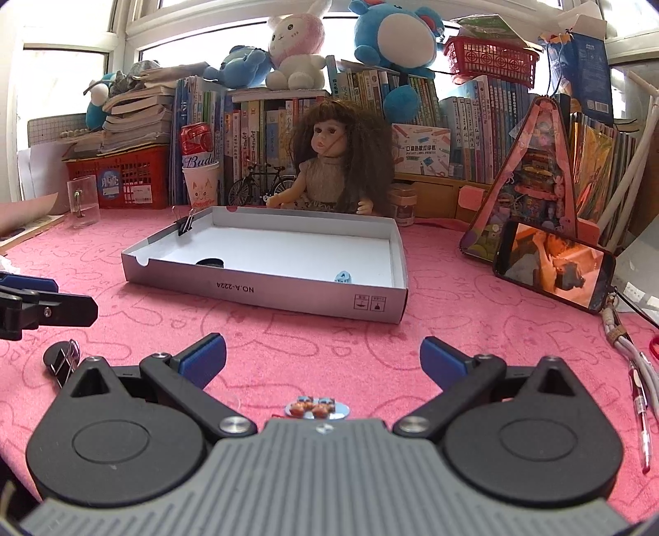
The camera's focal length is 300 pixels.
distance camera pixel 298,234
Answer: Maybe 468mm.
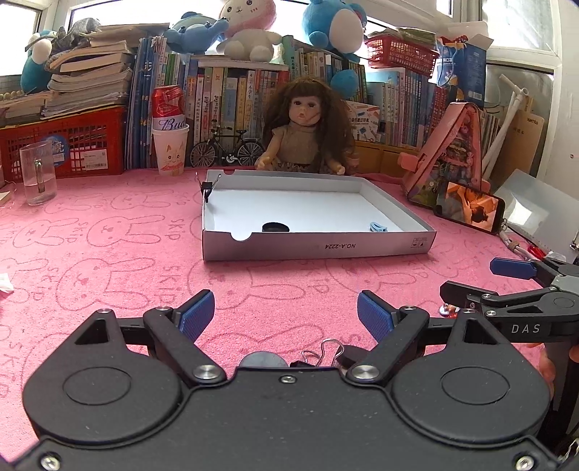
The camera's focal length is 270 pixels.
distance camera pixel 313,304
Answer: Maybe 234mm.
